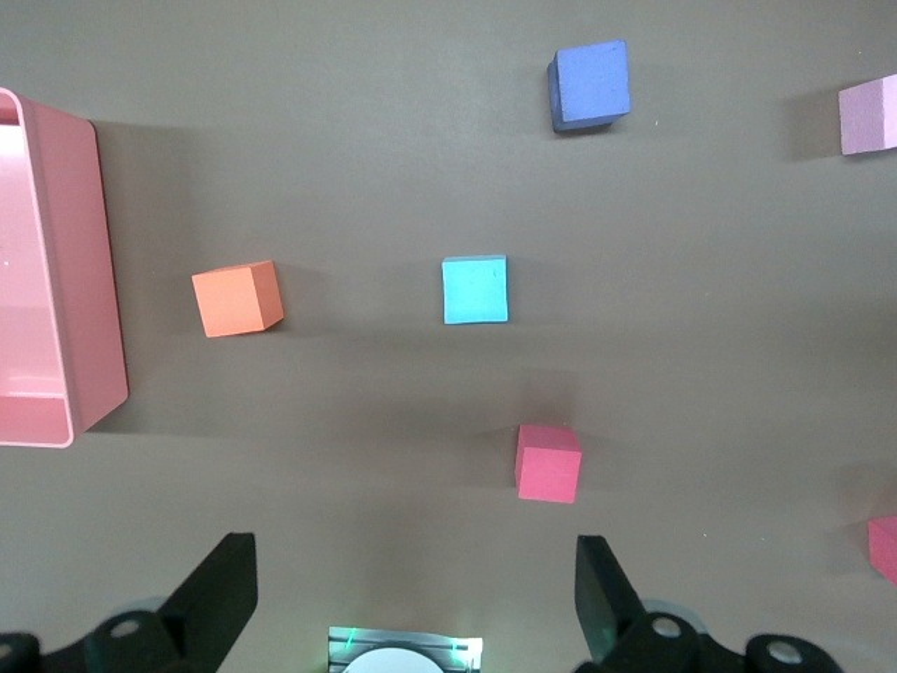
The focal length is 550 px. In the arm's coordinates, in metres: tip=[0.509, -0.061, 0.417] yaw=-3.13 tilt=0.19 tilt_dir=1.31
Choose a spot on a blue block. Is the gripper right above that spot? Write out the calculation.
Blue block: pixel (474, 281)
Going straight down, the gripper lands at: (461, 303)
Error right in the picture ≈ 0.012 m
Error up in the picture ≈ 0.021 m
Picture right, in the arm's axes = (cos(yaw), sin(yaw)) = (cos(-3.13), sin(-3.13)) = (-1.000, -0.012)
Picture up, in the arm's axes = (-sin(yaw), cos(yaw)) = (0.012, -1.000)
Move = error right × picture right + error up × picture up = 0.012 × (-1.000, -0.012) + 0.021 × (0.012, -1.000) = (-0.012, -0.021) m
Target = tip + move = (0.509, -0.061) + (-0.012, -0.021) = (0.497, -0.082) m
Distance to move = √((-0.012)² + (-0.021)²) = 0.024 m
Lined up (within 0.02 m)? 0.024 ≥ 0.02, so no
